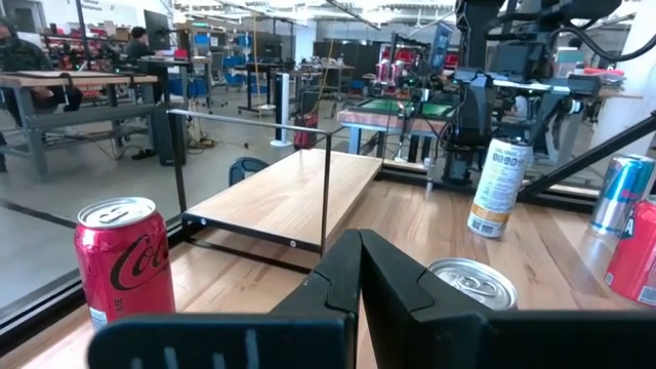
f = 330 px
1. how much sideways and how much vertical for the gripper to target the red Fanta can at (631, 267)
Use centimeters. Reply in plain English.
Needs 34.1 centimetres right and 16.2 centimetres down to point at the red Fanta can at (631, 267).
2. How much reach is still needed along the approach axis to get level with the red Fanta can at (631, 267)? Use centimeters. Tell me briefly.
23.3 centimetres from the fingertips.
